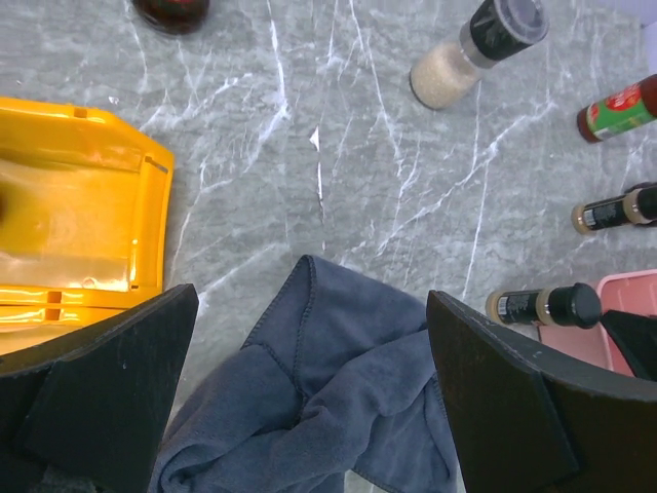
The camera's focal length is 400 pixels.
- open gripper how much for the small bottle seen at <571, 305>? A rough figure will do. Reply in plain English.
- Approximately 3cm.
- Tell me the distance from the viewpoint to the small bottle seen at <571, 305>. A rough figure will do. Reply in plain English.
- Approximately 35cm.
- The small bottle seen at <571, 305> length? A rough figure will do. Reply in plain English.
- 11cm or so.
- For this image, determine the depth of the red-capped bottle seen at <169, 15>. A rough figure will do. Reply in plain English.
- Depth: 33cm.
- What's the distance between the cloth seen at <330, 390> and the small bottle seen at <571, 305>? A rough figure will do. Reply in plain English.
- Close to 22cm.
